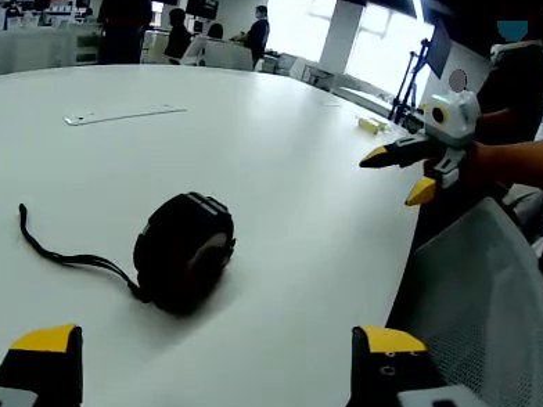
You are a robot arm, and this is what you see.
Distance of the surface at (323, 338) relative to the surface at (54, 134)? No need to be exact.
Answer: 50 centimeters.
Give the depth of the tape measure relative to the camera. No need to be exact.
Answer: 20 centimeters.
